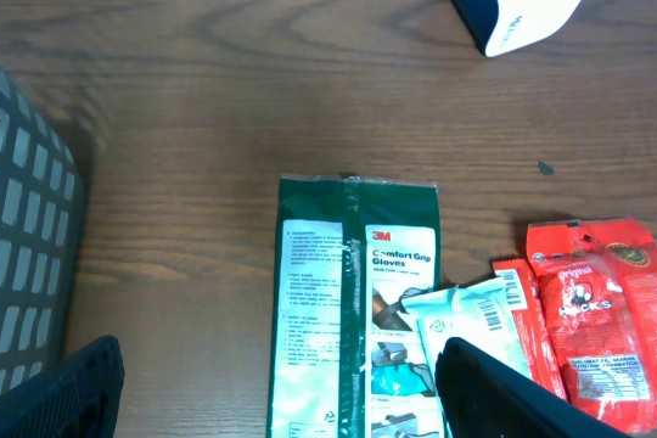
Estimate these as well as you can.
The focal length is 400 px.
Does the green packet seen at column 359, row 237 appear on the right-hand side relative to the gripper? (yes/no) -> Yes
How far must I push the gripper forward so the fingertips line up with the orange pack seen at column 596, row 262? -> 188mm
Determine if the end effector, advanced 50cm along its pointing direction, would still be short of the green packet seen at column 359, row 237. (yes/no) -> No
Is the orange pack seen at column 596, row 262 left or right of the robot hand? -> Right
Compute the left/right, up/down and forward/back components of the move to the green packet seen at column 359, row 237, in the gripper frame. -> 70mm right, 88mm down and 221mm forward
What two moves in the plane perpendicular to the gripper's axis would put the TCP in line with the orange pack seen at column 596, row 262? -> 248mm right and 91mm down
